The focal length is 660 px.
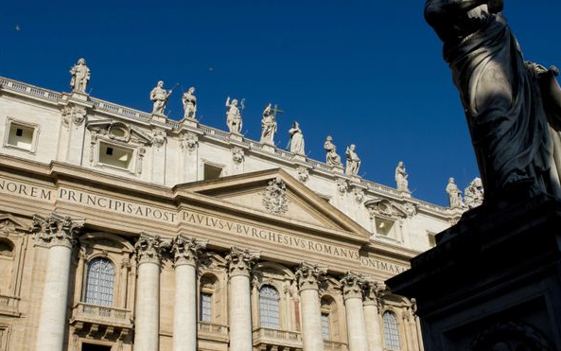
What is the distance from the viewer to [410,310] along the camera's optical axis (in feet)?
127

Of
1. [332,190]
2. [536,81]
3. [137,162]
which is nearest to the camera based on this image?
[536,81]

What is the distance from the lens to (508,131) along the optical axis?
6920mm

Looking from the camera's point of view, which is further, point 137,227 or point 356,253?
point 356,253

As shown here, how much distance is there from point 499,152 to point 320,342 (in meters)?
26.4

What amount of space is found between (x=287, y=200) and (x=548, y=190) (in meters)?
28.1

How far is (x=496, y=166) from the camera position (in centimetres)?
685

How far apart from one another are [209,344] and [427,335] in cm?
2394

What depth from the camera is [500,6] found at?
7945 millimetres

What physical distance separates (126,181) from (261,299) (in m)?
9.01

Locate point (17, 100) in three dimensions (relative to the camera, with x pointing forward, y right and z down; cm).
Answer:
(3011, -1220, -346)

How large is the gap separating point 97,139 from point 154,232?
17.6 feet

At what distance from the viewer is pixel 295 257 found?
3385cm

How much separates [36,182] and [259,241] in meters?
11.1

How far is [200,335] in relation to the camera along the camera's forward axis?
29.3m

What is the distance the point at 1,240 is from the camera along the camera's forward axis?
2682 cm

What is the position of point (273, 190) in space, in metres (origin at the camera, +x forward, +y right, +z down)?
(34.50, -0.36, 0.81)

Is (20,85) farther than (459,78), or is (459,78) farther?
(20,85)

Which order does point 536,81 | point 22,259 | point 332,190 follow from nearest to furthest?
point 536,81, point 22,259, point 332,190

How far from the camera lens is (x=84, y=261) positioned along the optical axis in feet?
92.5

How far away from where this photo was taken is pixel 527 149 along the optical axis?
6.88 metres

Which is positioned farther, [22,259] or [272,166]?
[272,166]

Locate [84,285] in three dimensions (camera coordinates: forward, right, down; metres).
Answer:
(27.85, -8.45, 4.74)
